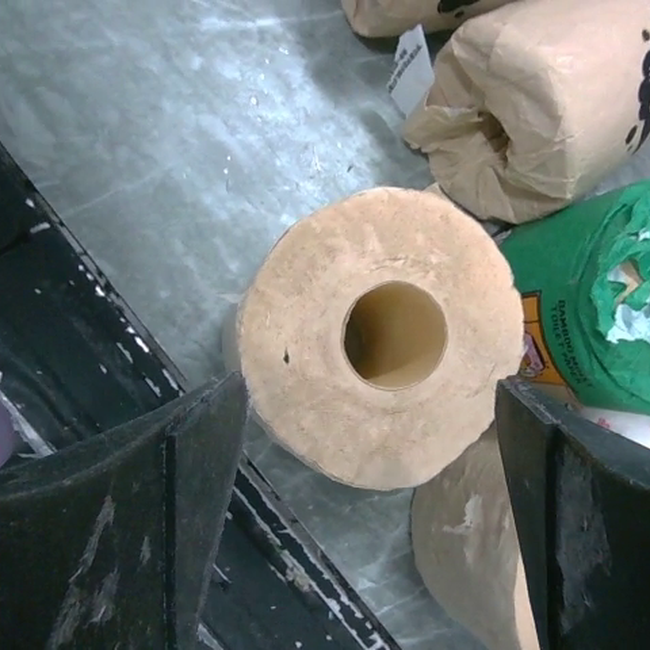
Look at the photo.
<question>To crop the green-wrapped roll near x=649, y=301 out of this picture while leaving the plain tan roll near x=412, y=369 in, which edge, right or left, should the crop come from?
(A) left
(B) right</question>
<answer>B</answer>
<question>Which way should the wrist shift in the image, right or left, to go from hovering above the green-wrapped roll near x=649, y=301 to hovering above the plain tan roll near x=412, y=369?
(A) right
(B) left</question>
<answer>B</answer>
